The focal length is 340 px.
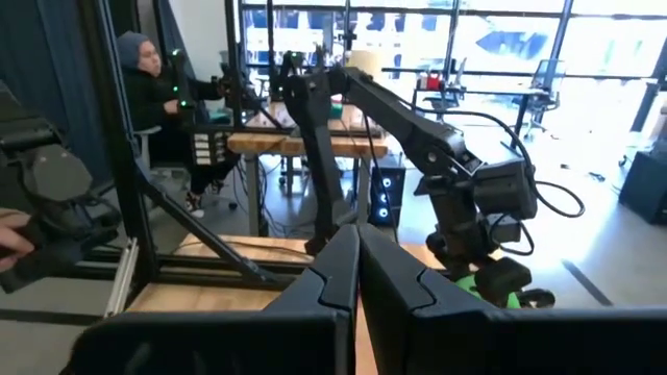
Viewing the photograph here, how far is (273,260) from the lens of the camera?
28.98 inches

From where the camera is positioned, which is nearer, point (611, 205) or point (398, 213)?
point (398, 213)

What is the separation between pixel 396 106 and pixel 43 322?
6.655 feet

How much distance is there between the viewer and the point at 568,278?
204.2cm

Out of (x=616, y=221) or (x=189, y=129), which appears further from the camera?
(x=616, y=221)

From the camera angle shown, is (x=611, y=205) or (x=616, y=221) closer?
(x=616, y=221)

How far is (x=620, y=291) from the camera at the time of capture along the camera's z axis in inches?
76.50

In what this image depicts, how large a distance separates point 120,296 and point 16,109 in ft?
1.119

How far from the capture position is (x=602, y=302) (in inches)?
73.24

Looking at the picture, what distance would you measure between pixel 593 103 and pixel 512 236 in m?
5.014

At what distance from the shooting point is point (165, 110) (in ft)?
6.159

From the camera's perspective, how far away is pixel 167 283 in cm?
67.7

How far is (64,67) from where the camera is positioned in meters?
2.498

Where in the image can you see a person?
(146, 72)

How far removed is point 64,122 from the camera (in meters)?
2.533

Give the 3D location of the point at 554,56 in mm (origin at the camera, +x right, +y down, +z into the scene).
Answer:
(2744, -1568, 4110)

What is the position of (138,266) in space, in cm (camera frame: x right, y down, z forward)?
(-37.4, 15.8, 65.4)

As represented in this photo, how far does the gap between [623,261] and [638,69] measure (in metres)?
3.154
